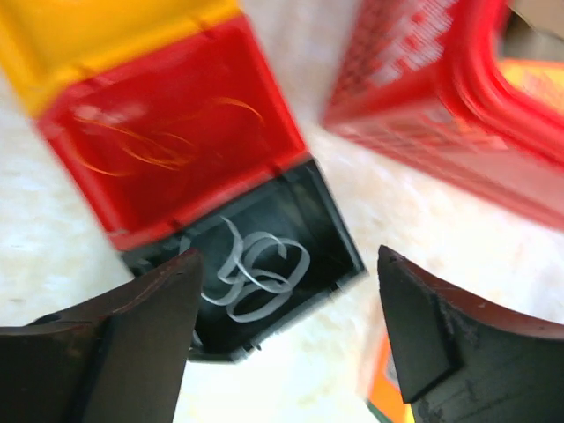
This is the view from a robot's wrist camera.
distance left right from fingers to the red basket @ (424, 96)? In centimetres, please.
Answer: Estimate: 7.0 centimetres right.
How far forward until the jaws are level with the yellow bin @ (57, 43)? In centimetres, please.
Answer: I'd say 20.8 centimetres.
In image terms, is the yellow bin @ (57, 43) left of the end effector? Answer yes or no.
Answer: Yes.
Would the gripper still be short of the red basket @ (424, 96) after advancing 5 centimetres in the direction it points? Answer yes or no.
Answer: Yes.
